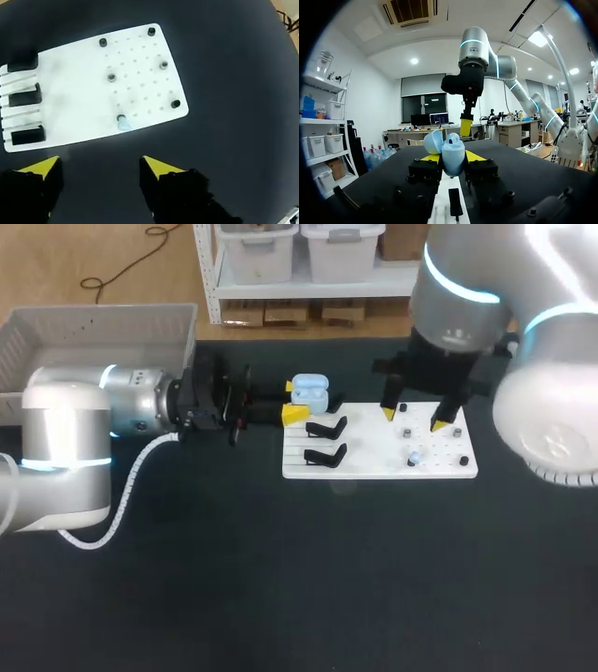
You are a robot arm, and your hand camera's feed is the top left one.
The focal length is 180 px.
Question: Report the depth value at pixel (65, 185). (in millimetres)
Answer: Close to 231 millimetres.

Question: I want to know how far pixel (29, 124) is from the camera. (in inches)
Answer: I'd estimate 9.0 inches.

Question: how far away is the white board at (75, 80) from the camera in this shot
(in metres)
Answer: It's roughly 0.246 metres from the lens.

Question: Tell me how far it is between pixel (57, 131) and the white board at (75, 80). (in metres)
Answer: Somewhere around 0.082 metres.

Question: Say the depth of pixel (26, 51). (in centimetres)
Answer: Roughly 24.4 centimetres.

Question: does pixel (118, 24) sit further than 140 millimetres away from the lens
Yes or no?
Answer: Yes

